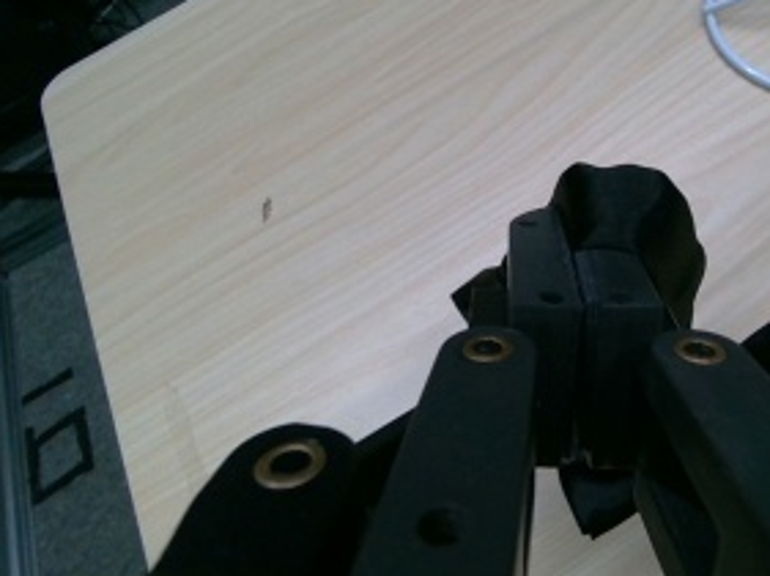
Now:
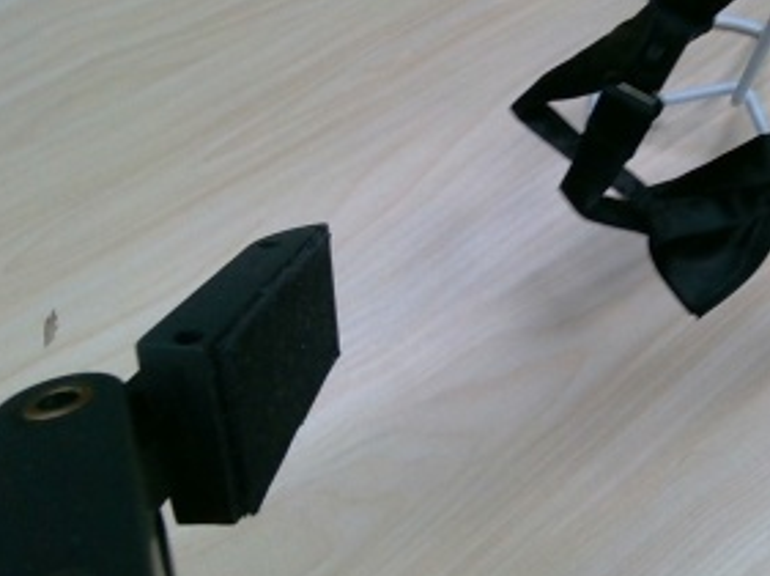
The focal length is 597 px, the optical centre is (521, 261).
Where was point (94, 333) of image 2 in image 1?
[299, 210]
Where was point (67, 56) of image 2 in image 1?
[269, 21]
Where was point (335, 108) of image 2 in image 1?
[480, 32]
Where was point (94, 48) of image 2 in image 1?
[289, 12]
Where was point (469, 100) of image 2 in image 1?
[595, 13]
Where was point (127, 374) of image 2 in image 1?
[325, 238]
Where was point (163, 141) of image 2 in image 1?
[343, 71]
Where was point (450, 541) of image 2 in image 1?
hidden
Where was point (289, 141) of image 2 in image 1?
[443, 60]
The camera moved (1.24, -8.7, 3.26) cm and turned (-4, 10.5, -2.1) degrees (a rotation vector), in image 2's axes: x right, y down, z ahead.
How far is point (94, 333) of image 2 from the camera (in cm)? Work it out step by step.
In image 1: (299, 210)
Lens distortion: small
With the camera's turn undone = (299, 210) rotated by (4, -10.5, 2.1) degrees = (164, 150)
Disparity in y = 150 - 333 = -183 px
Pixels from centre = 150 - 261 = -111 px
Depth = (focal length × move down - pixels from centre × move ahead) / disparity = (597 × (-8.7) - (-111) × 3.26) / (-183) = (-5193.9 - (-361.86)) / (-183) = -4832.04 / (-183) = 26.4 cm
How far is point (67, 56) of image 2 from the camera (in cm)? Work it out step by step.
In image 1: (269, 21)
Lens distortion: small
With the camera's turn undone = (269, 21) rotated by (4, -10.5, 2.1) degrees = (127, -70)
Disparity in y = -70 - 56 = -126 px
Pixels from centre = -70 - 261 = -331 px
Depth = (focal length × move down - pixels from centre × move ahead) / disparity = (597 × (-8.7) - (-331) × 3.26) / (-126) = (-5193.9 - (-1079.06)) / (-126) = -4114.84 / (-126) = 32.7 cm
